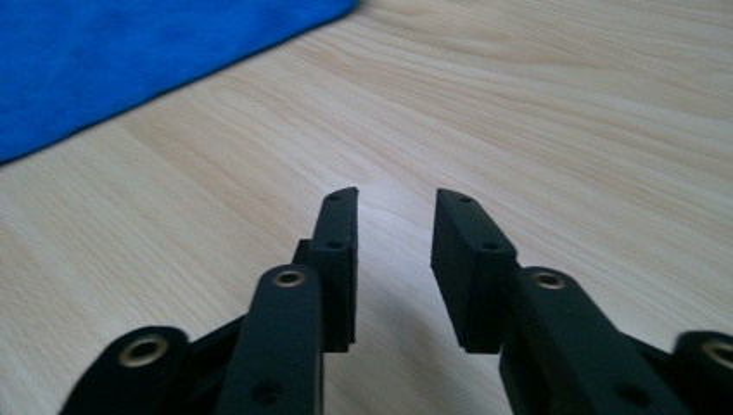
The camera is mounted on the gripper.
Distance from camera to the surface at (471, 170) minus distance to the surface at (395, 315): what is it in mm? Roughly is fine. Answer: Roughly 32 mm.
How far back from the lens is the surface at (376, 255) in mm? Roughly is fine. Answer: Roughly 139 mm.
From the camera, how far is the surface at (647, 146) in mm? Roughly is fine. Answer: Roughly 160 mm.
How far do you reckon the surface at (647, 146) is from the surface at (376, 255) in mm? Roughly is fine. Answer: Roughly 127 mm.
The surface at (395, 315) from the surface at (258, 211), distance in mm? Roughly is fine. Answer: Roughly 68 mm.
